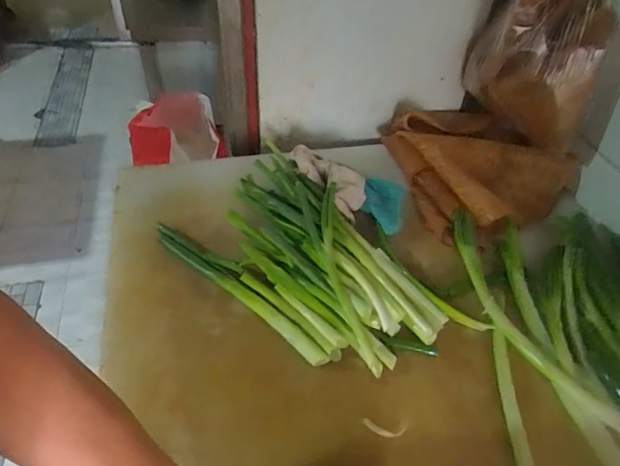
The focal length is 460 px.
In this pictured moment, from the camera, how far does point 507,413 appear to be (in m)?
0.519

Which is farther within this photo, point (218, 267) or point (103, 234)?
point (103, 234)

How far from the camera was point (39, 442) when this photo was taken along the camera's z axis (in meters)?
0.322

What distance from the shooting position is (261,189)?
0.726m

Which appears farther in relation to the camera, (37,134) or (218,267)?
(37,134)

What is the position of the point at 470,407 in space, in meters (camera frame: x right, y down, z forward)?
(0.188, 0.204, 0.533)

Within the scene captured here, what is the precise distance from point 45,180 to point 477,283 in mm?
1881

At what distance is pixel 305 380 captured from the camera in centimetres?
54.9

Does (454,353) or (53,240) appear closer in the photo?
(454,353)

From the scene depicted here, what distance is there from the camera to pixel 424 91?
90.6 centimetres

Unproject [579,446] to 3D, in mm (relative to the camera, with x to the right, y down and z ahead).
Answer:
(300, 237, 508)

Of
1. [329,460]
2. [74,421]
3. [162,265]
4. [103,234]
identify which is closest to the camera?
[74,421]

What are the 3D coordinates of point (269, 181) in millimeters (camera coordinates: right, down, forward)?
(-65, -82, 734)

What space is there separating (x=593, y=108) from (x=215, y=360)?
68.9cm

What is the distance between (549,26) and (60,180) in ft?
6.097

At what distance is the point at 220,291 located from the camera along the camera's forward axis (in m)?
0.619

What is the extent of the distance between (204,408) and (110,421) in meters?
0.180

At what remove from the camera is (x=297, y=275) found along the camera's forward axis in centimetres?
63.0

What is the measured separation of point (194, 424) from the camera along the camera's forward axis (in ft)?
1.668

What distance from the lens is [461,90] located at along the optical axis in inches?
34.64

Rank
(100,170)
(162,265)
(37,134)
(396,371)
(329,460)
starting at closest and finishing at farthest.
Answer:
(329,460) < (396,371) < (162,265) < (100,170) < (37,134)

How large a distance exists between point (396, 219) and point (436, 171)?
0.106 metres

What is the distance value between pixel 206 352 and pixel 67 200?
5.113ft
